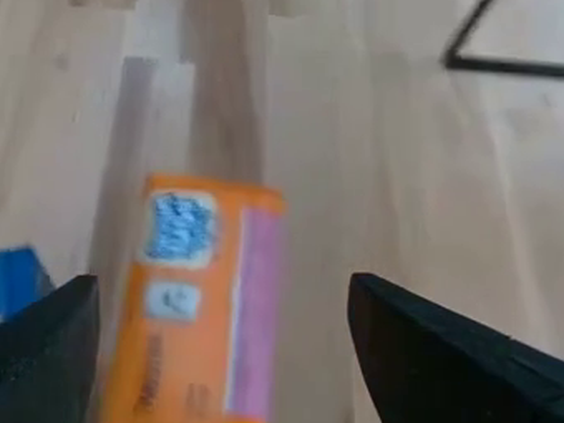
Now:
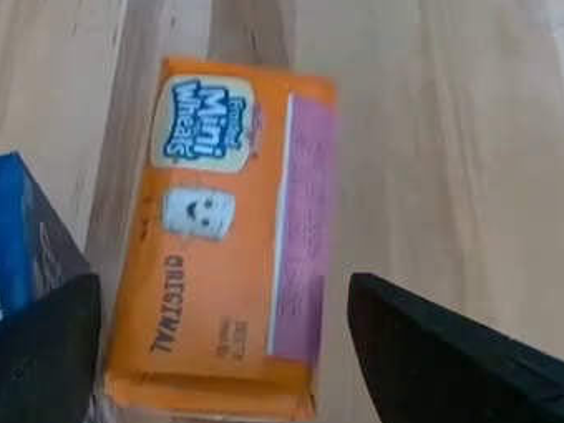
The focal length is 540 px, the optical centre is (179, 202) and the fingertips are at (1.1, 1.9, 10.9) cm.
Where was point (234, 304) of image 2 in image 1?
[199, 374]
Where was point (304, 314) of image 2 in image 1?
[254, 381]
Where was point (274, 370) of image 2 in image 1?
out of view
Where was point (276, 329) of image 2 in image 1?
[231, 392]
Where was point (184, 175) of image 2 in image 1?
[162, 271]
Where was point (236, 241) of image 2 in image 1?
[201, 324]
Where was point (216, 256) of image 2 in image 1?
[185, 336]
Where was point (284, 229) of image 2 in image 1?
[239, 314]
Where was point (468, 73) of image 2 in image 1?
[416, 160]
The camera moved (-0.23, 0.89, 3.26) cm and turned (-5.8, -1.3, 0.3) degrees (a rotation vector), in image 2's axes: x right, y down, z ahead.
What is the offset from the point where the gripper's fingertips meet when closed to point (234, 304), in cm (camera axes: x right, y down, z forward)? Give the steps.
Same point in image 1: (199, 374)
Lens distortion: small
Corrected for the turn = (199, 374) rotated by (5.8, 1.3, -0.3) degrees = (211, 315)
Shift in x = 211 − 234 = -23 px
Pixels from centre = 211 − 179 = 32 px
Depth = (focal length × move right − pixels from centre × move ahead) ÷ shift = (540 × (-0.23) − 32 × 3.26) ÷ (-23) = (-124.2 − 104.32) ÷ (-23) = -228.52 ÷ (-23) = 9.9 cm
Right of the camera = (x − centre x) × depth ÷ focal length = (234 − 179) × 9.9 ÷ 540 = 1.0 cm
Down from the camera = (y − centre y) × depth ÷ focal length = (304 − 202) × 9.9 ÷ 540 = 1.9 cm
Offset = (right, down, depth) − fingertips = (1.0, 1.9, 9.9) − (1.1, 1.9, 10.9) = (-0.1, 0.0, -1.0) cm
Between the fingers? yes
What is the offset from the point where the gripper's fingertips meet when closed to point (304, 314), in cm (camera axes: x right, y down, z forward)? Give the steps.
Same point in image 1: (254, 381)
Lens distortion: small
Corrected for the turn = (254, 381) rotated by (5.8, 1.3, -0.3) degrees = (265, 322)
Shift in x = 265 − 304 = -39 px
Pixels from centre = 265 − 179 = 86 px
Depth = (focal length × move right − pixels from centre × move ahead) ÷ shift = (540 × (-0.23) − 86 × 3.26) ÷ (-39) = (-124.2 − 280.36) ÷ (-39) = -404.56 ÷ (-39) = 10.4 cm
Right of the camera = (x − centre x) × depth ÷ focal length = (304 − 179) × 10.4 ÷ 540 = 2.4 cm
Down from the camera = (y − centre y) × depth ÷ focal length = (314 − 202) × 10.4 ÷ 540 = 2.2 cm
Offset = (right, down, depth) − fingertips = (2.4, 2.2, 10.4) − (1.1, 1.9, 10.9) = (1.3, 0.3, -0.5) cm
Between the fingers? yes
